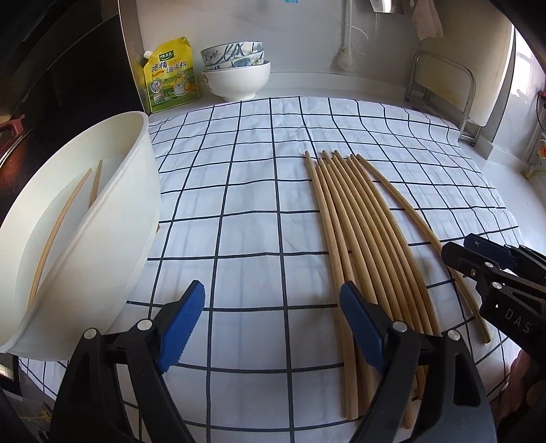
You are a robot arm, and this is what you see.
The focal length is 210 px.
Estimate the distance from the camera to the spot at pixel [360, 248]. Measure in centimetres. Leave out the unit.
14.3
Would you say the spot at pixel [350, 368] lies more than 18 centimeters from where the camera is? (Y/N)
N
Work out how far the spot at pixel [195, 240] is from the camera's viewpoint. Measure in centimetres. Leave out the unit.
15.5
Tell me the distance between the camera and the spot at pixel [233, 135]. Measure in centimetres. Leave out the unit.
25.3
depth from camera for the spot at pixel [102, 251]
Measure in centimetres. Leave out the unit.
8.2
